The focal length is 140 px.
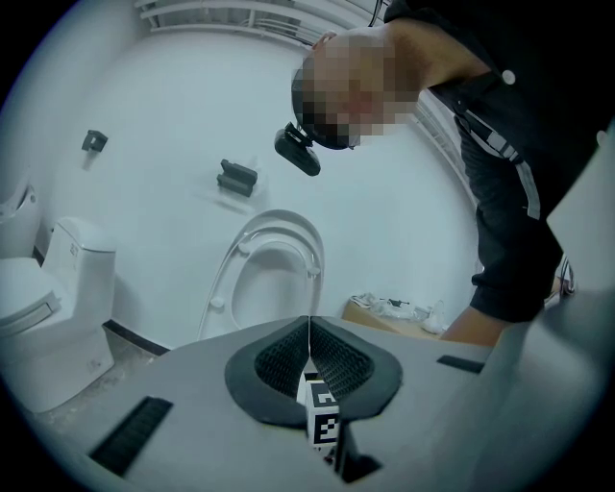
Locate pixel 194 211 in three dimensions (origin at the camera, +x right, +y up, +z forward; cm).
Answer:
(-54.0, 15.7, 57.8)

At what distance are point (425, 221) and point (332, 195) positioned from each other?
3.329 ft

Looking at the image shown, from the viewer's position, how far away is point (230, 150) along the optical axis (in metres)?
0.610

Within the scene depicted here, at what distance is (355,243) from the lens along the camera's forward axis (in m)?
0.871

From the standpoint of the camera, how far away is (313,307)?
1.677 feet

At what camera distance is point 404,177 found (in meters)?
1.028

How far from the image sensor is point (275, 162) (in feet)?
2.262

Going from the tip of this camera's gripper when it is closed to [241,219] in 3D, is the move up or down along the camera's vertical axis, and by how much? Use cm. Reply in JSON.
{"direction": "up", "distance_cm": 17.5}

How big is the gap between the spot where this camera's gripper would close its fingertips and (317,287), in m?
0.425

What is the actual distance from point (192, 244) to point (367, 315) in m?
0.978

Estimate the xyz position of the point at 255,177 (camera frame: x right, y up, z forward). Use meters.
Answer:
(-0.239, 0.305, 0.598)

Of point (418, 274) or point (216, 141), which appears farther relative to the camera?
point (418, 274)

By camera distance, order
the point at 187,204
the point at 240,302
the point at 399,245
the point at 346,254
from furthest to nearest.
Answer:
the point at 399,245 > the point at 346,254 > the point at 187,204 > the point at 240,302

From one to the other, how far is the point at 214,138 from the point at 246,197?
379mm

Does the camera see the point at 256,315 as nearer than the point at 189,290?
Yes

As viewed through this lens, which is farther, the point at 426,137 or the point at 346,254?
the point at 426,137

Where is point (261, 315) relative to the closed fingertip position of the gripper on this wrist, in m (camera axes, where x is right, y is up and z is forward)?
(-0.179, -0.210, 0.382)

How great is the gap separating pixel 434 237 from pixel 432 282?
0.462 metres

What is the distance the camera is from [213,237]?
2.012ft

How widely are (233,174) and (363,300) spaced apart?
103.7cm

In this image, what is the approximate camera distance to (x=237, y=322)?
446 mm

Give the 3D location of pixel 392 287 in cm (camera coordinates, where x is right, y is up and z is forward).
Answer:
(64.8, -33.2, 99.9)

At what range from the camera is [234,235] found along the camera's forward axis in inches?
25.47

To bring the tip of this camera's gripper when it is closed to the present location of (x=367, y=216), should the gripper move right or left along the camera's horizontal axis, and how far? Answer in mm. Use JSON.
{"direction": "right", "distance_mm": 379}

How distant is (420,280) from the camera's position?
1.127 meters

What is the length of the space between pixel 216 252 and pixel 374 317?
2.855ft

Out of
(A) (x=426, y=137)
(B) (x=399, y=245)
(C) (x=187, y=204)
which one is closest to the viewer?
(C) (x=187, y=204)
